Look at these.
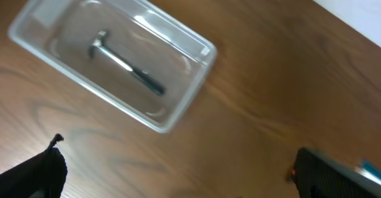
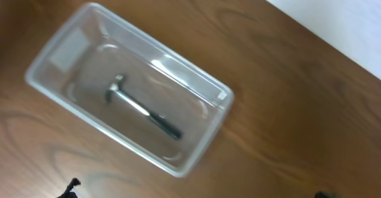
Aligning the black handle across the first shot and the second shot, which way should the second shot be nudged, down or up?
up

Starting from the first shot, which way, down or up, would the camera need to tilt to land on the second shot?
up

